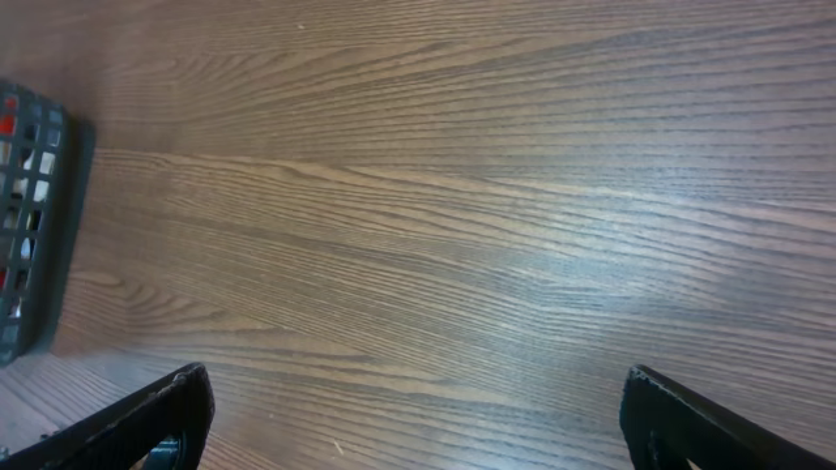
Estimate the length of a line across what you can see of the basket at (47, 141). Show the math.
Real size ≈ 32.9 cm
Opposite edges: (47, 99), (47, 346)
Apparent size = 346 - 99 = 247 px
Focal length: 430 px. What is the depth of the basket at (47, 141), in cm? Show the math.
Depth = focal length · real size / apparent size = 430 · 32.9 / 247 = 57.3 cm
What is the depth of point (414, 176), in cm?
37.1
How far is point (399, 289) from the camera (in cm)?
36.3
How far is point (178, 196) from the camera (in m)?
0.50
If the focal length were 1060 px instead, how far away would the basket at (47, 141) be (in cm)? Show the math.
Depth = focal length · real size / apparent size = 1060 · 32.9 / 247 = 141.2 cm
